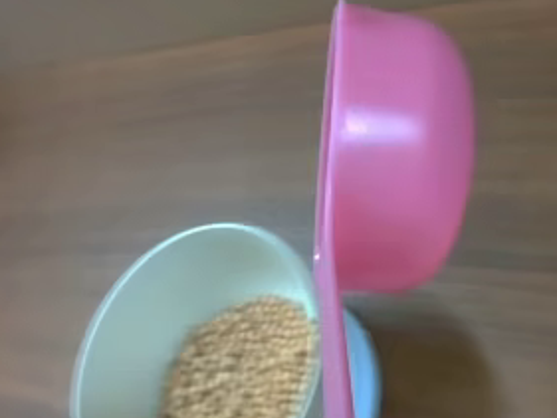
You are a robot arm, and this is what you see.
Operator: How far would I have to move to get from the surface at (183, 191) to the surface at (381, 2) in a straight line, in inches?
Robot: approximately 9.3 inches
Operator: distance from the surface at (536, 415) to the surface at (226, 28), in inches?
Robot: approximately 18.4 inches
Operator: Estimate the distance between the camera and the surface at (381, 2). (in inches)
Robot: approximately 21.7 inches
Operator: How far is the surface at (185, 315) to the surface at (14, 329), in inches?
Robot: approximately 10.5 inches
Operator: Find the depth of the surface at (226, 28). (in inches)
Robot: approximately 25.7 inches
Operator: Determine whether the surface at (542, 123) or the surface at (183, 191) is closer to the camera.
Robot: the surface at (542, 123)
Operator: does the surface at (536, 415) sit further than 6 inches away from the lens
(yes/no)
Robot: yes
Operator: Range to the surface at (185, 315), in inches?
Robot: approximately 17.2 inches
